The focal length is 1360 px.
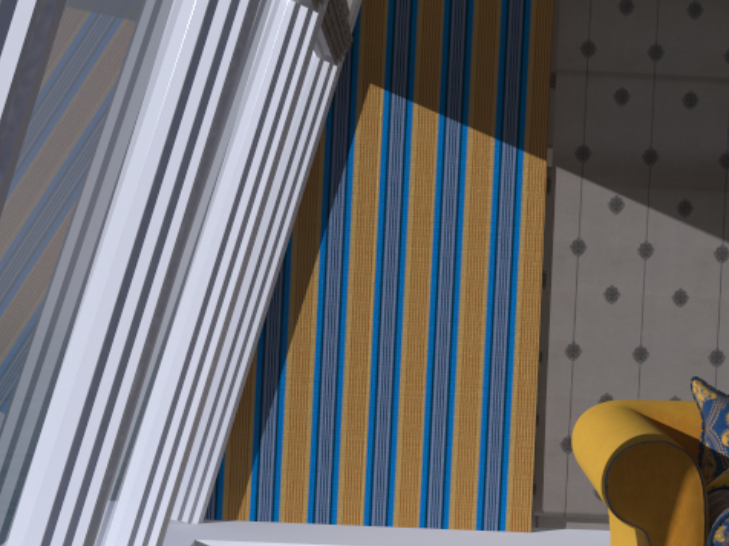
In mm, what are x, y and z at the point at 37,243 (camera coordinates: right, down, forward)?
(-5190, -464, 21968)

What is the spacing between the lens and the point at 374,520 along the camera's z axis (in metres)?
6.16

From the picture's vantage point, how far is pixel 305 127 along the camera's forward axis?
6.02m

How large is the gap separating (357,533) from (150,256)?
10.4 ft

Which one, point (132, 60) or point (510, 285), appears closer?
point (510, 285)

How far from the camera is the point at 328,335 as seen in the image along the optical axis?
242 inches

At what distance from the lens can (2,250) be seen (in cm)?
2195

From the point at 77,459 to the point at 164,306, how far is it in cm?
40

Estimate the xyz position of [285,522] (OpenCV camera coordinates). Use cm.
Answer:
(-35, 113, 617)

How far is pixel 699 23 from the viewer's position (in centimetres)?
609

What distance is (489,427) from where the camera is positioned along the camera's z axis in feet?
20.1

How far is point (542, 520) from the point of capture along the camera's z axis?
20.5ft

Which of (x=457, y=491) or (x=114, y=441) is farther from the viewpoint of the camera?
(x=457, y=491)

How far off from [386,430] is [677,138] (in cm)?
187

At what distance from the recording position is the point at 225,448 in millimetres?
6164

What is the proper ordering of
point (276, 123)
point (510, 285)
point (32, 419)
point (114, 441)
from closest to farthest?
point (114, 441) → point (276, 123) → point (510, 285) → point (32, 419)

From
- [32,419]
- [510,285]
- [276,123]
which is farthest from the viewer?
[32,419]

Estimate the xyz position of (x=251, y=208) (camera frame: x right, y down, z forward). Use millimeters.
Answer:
(-378, -217, 4616)

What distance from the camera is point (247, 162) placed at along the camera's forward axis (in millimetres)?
4601

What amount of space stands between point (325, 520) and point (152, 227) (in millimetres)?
3308

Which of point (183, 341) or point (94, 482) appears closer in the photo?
point (94, 482)

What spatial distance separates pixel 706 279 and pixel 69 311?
16935mm

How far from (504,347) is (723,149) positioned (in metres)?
1.35
